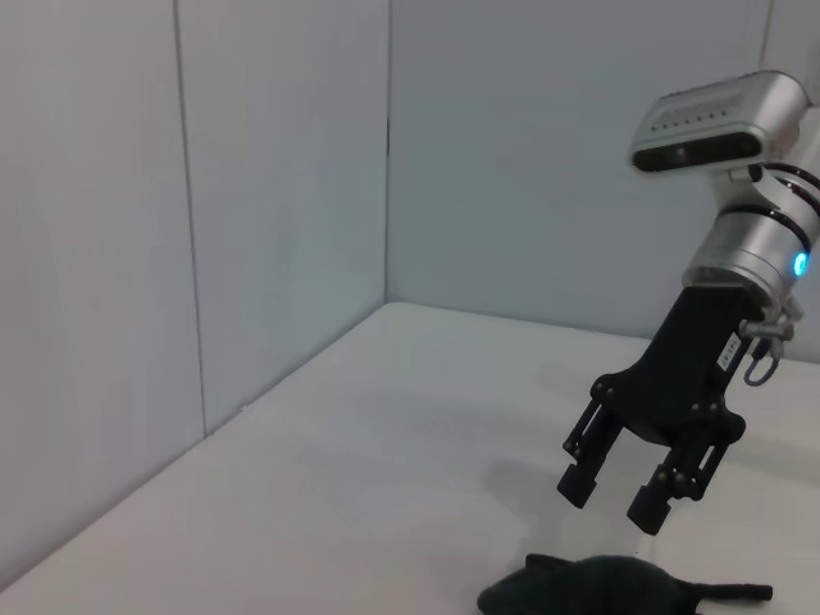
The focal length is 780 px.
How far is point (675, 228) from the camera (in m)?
0.88
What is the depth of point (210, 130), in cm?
62.6
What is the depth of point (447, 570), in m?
0.53
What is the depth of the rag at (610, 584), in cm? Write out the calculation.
Actual size ≈ 18.1 cm
Endpoints: (492, 584), (764, 584)
Apparent size = 764 - 492 = 272 px
Distance = focal length · actual size / apparent size = 780 · 18.1 / 272 = 51.9 cm
